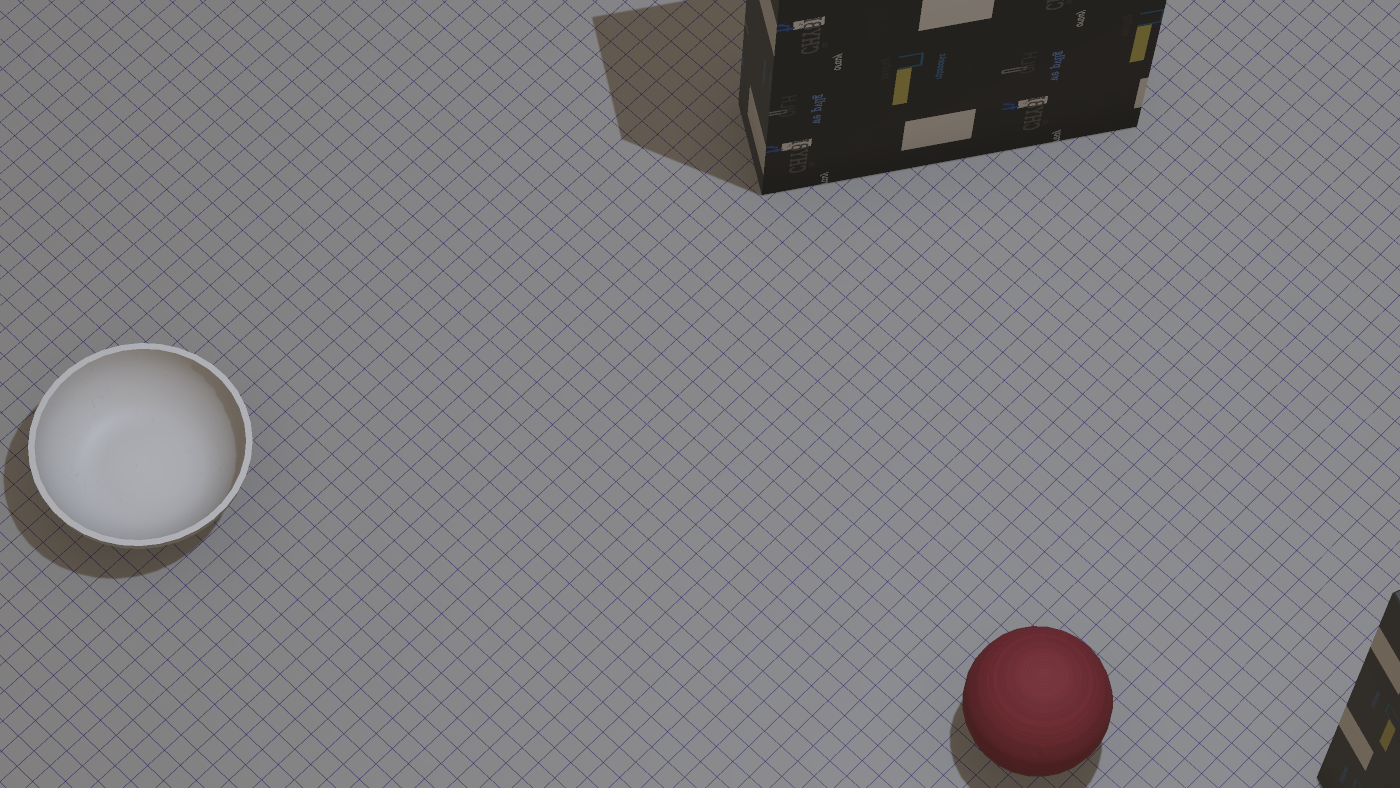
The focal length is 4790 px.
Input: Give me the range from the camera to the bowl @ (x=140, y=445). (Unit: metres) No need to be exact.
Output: about 2.2m
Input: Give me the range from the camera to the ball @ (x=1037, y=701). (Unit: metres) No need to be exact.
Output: about 2.1m
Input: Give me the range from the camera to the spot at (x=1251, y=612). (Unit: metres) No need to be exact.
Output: about 2.2m
